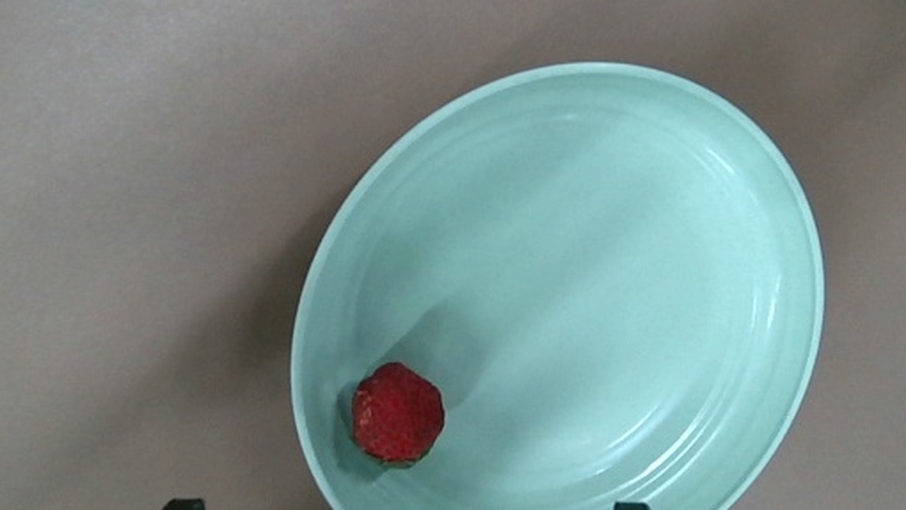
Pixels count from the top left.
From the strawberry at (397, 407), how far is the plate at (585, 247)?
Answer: around 8.9 cm
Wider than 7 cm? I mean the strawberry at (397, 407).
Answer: no
